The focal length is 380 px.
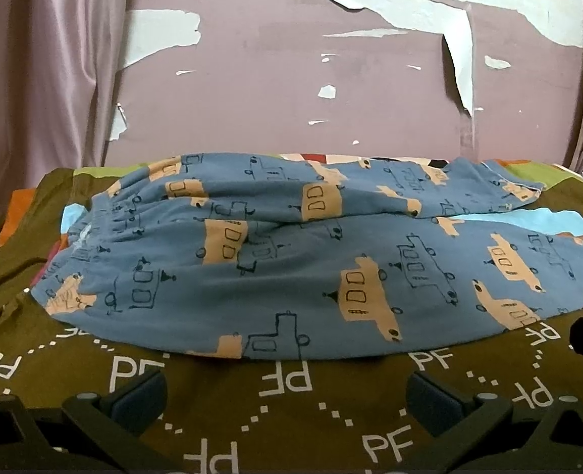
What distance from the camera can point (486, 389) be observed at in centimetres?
19.9

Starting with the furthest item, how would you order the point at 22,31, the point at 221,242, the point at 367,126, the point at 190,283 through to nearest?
the point at 367,126 → the point at 22,31 → the point at 221,242 → the point at 190,283

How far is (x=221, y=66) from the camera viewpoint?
0.512 metres

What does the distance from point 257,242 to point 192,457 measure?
201 mm

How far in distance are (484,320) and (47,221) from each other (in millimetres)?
440

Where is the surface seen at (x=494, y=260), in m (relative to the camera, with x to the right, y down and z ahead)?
(0.207, 0.019, 0.343)

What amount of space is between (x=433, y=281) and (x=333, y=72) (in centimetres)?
38.4

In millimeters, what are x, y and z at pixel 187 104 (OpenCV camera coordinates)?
(-156, -203, 528)

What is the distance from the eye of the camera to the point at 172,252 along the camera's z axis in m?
0.304

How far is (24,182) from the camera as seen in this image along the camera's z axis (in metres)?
0.479

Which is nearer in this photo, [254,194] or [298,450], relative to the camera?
[298,450]

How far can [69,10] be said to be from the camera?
357 millimetres

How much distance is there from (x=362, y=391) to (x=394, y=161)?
1.319ft

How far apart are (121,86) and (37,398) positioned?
1.534 ft

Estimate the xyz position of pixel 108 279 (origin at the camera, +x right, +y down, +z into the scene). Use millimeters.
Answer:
(-144, 31, 269)

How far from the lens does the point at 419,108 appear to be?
1.949ft

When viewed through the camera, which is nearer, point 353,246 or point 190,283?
point 190,283

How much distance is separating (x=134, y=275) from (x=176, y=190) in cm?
12.3

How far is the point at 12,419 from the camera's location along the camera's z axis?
63 millimetres

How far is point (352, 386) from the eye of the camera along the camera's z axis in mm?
216

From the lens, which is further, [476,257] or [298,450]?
[476,257]

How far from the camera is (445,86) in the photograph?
0.582m

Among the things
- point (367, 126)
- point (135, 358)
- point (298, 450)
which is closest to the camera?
point (298, 450)
